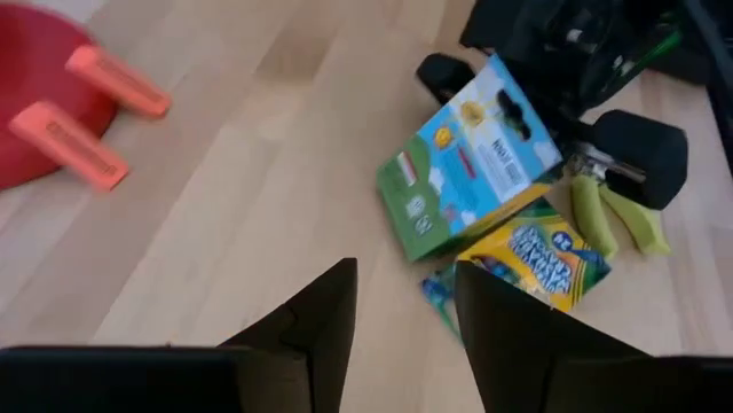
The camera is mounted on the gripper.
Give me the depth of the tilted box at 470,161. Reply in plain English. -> Its depth is about 21.0cm.
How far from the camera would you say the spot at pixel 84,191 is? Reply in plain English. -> I'd say 23.8cm.
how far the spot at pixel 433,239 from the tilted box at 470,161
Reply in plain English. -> Straight line: 5.3cm.
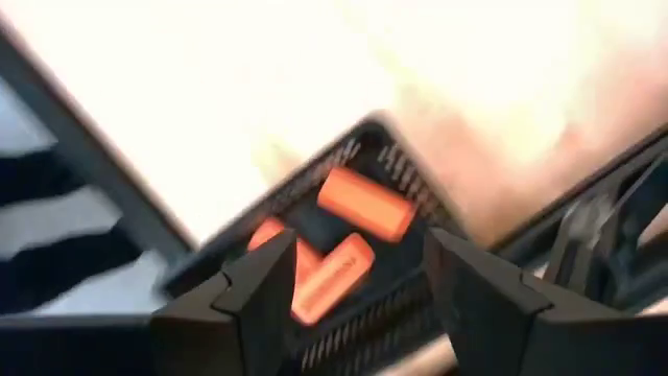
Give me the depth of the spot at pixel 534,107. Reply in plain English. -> Its depth is about 20.0cm.
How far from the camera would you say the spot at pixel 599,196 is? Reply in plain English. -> I'd say 18.3cm.
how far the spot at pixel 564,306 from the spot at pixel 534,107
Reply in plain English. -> Straight line: 17.4cm.
